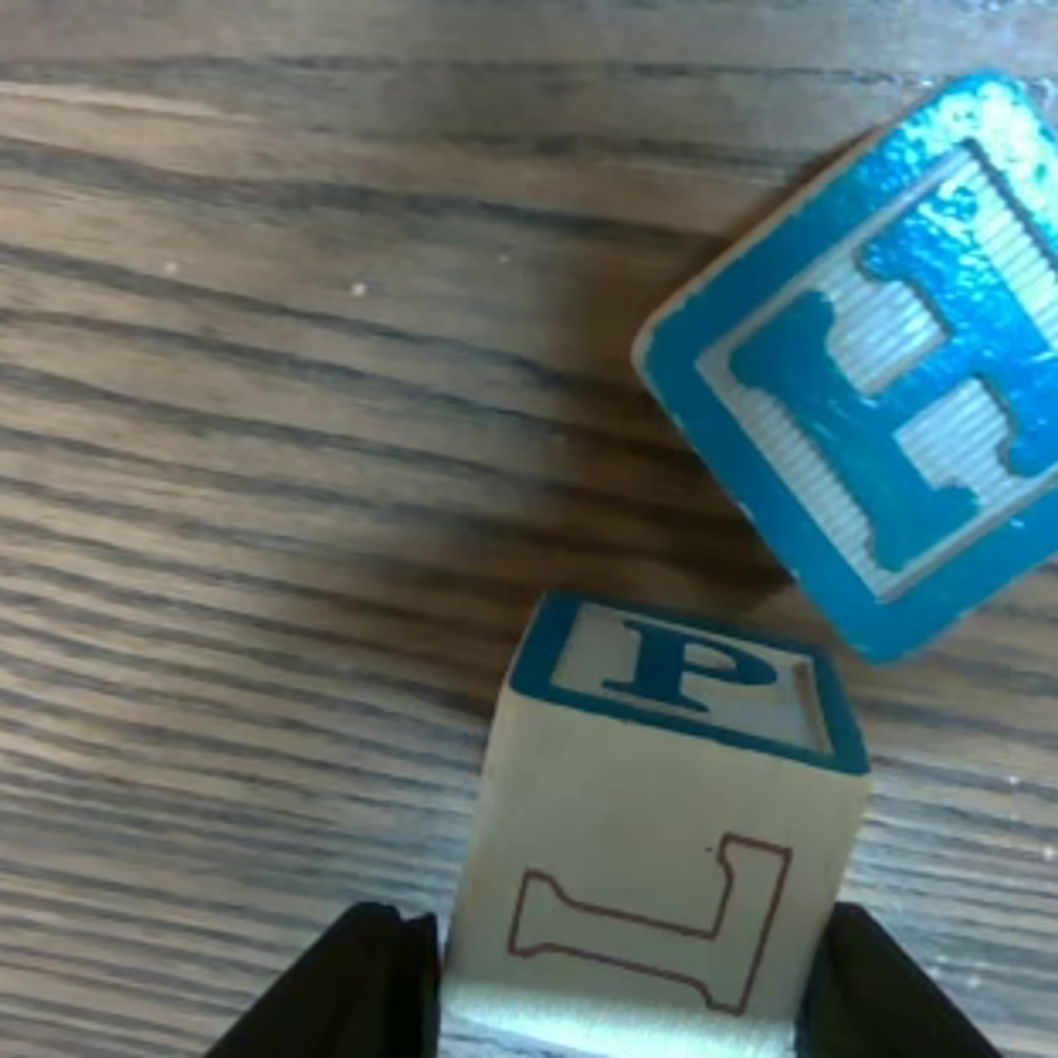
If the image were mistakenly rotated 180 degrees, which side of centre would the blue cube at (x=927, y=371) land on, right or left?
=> Left
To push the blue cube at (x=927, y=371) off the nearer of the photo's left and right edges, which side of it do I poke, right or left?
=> Left
